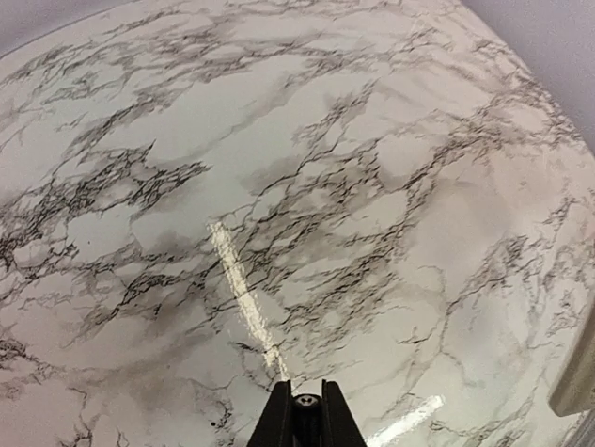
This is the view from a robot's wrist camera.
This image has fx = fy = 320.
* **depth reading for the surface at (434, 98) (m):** 0.316
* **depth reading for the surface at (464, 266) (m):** 0.239
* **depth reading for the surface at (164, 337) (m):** 0.188
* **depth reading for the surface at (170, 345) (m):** 0.187
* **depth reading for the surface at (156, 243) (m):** 0.212
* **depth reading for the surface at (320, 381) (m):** 0.191
